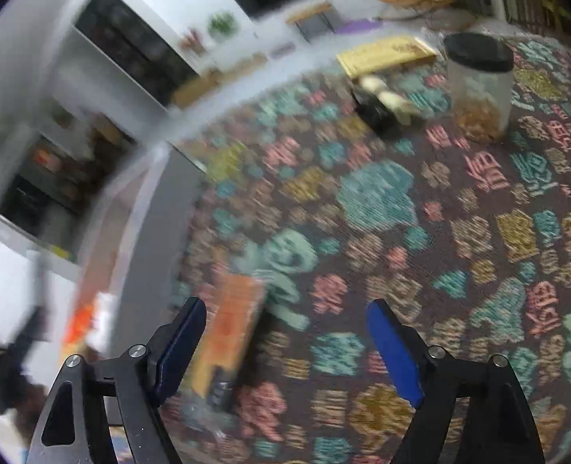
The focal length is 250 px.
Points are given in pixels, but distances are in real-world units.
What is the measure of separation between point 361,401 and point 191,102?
312.5 cm

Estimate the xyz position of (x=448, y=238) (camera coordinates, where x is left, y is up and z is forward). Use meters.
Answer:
(-0.159, -0.006, 0.203)

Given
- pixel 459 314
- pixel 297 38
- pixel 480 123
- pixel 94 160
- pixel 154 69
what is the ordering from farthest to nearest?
1. pixel 94 160
2. pixel 154 69
3. pixel 297 38
4. pixel 480 123
5. pixel 459 314

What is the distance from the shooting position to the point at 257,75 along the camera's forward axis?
2.013 m

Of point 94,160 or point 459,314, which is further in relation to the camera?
point 94,160

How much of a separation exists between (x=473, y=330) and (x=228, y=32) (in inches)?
123.32

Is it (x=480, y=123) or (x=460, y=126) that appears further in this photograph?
(x=460, y=126)

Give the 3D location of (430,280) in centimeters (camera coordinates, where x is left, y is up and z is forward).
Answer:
(-13.4, -4.4, 19.7)

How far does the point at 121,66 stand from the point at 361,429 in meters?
3.893

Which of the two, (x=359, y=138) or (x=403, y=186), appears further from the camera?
(x=359, y=138)

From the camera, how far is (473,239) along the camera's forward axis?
0.620ft

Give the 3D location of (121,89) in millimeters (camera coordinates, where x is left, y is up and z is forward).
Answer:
(2609, 2292, 2787)

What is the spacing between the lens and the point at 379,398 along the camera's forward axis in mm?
170

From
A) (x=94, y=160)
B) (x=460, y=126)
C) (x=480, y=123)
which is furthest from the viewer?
(x=94, y=160)

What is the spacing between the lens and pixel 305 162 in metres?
0.347

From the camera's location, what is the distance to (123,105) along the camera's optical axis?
3.054m

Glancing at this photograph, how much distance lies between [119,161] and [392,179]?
439.5 cm

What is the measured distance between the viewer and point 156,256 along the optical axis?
0.325 metres

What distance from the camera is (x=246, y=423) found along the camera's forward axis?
21.0 cm

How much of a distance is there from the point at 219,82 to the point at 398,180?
2785 mm

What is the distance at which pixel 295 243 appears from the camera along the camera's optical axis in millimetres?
292

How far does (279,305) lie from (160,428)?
22.8 cm

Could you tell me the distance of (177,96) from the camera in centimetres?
244.4
